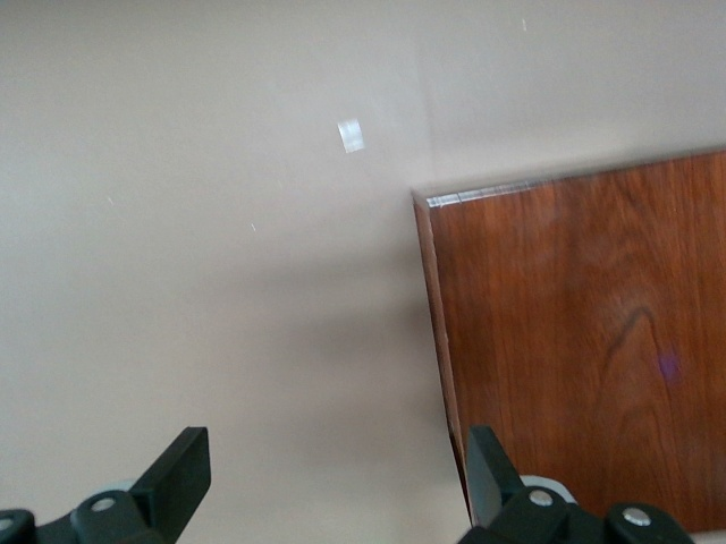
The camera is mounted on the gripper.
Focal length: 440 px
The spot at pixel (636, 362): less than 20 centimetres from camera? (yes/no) no
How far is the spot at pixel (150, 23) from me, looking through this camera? around 50.4 centimetres
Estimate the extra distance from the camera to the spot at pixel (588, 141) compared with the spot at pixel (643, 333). around 16.6 centimetres
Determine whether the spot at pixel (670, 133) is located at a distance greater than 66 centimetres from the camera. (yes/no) no
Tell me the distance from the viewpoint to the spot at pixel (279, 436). around 61.8 centimetres
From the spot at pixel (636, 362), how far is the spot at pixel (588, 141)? around 28.5 centimetres
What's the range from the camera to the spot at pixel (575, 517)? around 10.4 centimetres
